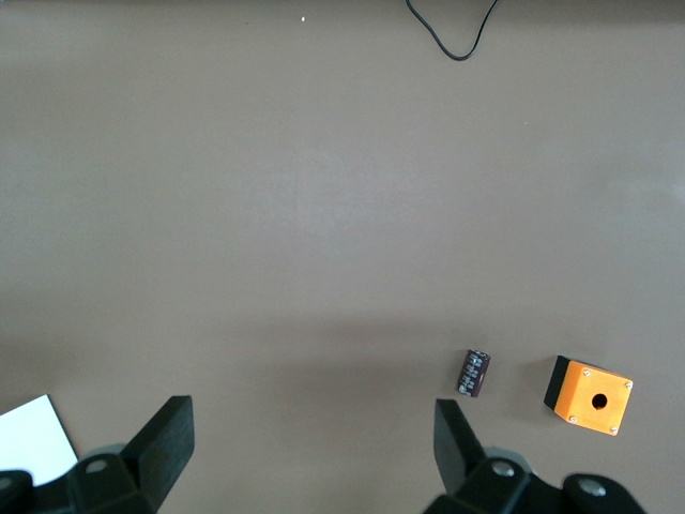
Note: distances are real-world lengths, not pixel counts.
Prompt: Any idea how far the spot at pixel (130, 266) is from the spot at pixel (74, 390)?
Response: 20.3 cm

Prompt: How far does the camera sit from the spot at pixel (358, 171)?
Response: 59.3 cm

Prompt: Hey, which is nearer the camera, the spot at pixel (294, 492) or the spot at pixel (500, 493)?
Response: the spot at pixel (500, 493)

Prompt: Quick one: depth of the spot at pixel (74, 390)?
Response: 60.4 cm

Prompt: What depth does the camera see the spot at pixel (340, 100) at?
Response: 58.9 cm

